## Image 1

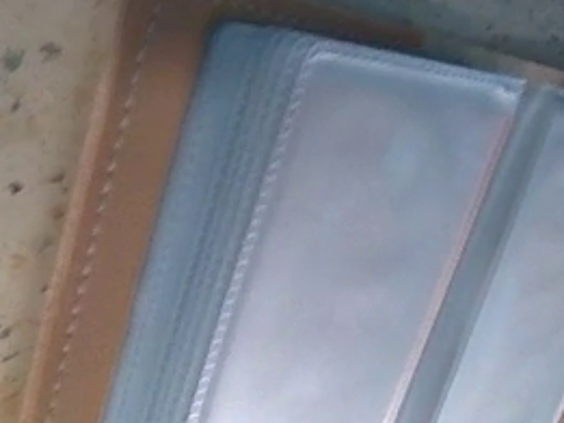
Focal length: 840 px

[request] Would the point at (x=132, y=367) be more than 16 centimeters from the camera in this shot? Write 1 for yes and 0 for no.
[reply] 0
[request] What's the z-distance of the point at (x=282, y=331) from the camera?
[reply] ~12.9 centimeters.
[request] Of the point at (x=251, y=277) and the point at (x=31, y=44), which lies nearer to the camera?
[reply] The point at (x=31, y=44).
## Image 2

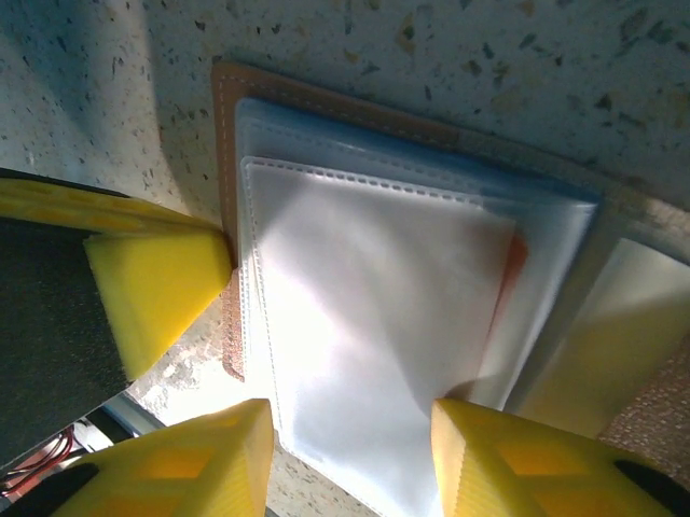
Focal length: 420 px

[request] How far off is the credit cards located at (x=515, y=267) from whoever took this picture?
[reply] ~7.0 centimeters.
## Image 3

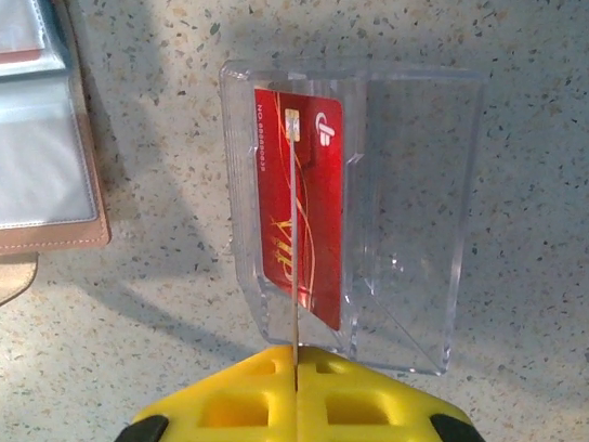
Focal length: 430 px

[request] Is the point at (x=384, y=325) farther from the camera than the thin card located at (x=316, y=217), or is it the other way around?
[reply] The point at (x=384, y=325).
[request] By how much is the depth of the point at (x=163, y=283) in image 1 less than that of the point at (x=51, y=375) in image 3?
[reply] 12.6 centimeters.
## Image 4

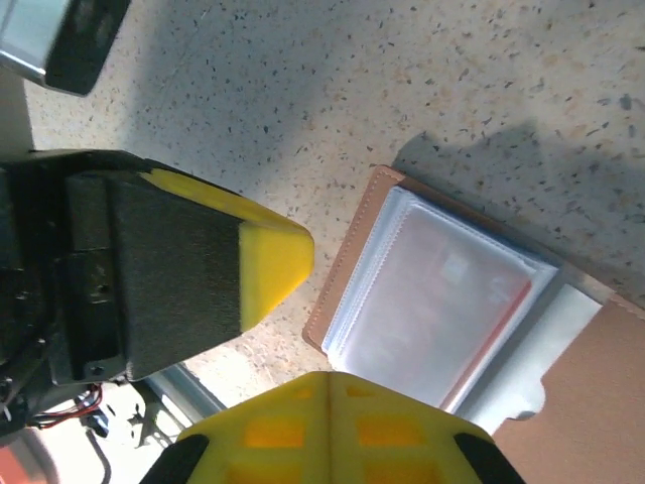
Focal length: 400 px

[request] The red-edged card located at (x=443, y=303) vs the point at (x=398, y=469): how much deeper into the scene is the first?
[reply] ~10.1 centimeters.
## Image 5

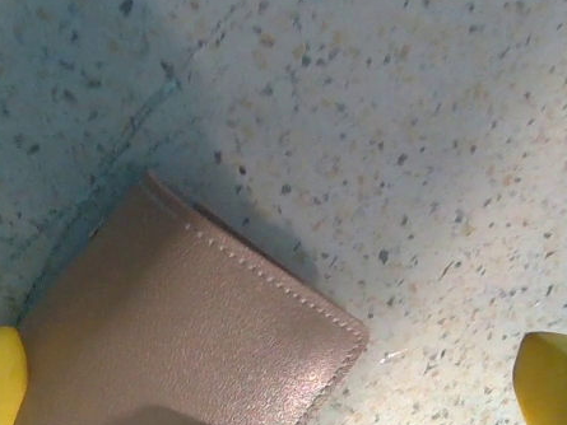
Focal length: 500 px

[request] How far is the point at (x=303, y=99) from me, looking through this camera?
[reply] ~12.1 centimeters.
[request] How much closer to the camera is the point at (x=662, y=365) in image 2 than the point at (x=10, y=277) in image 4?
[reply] 2.0 centimeters.
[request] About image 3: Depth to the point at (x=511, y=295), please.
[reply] ~20.9 centimeters.
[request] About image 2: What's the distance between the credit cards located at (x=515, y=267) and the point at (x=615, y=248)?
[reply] ~1.6 centimeters.
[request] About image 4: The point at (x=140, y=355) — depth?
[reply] ~11.4 centimeters.
